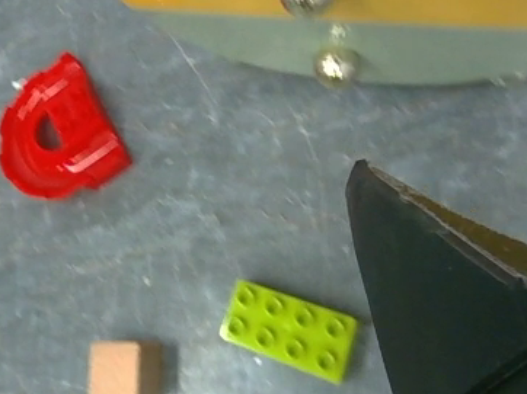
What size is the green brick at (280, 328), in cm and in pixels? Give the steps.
True span ~ 6.4 cm
Edges: (228, 310), (349, 352)
Apparent span = sqrt((349 - 228)**2 + (352 - 310)**2) = 128 px
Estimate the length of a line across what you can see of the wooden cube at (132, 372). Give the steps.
True span ~ 4.0 cm
Edges: (89, 372), (162, 372)
Apparent span = 162 - 89 = 73 px
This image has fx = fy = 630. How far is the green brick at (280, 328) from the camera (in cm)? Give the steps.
Depth = focal length * true span / apparent span = 630 * 6.4 / 128 = 31.5 cm
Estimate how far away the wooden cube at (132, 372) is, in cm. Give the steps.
Depth = focal length * true span / apparent span = 630 * 4.0 / 73 = 34.5 cm
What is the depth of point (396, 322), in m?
0.118
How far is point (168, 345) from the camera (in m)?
0.358
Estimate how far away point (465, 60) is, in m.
0.288
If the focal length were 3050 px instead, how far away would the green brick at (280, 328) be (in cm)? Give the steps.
Depth = focal length * true span / apparent span = 3050 * 6.4 / 128 = 152.5 cm
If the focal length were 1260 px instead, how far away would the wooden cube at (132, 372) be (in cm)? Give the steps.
Depth = focal length * true span / apparent span = 1260 * 4.0 / 73 = 69.0 cm
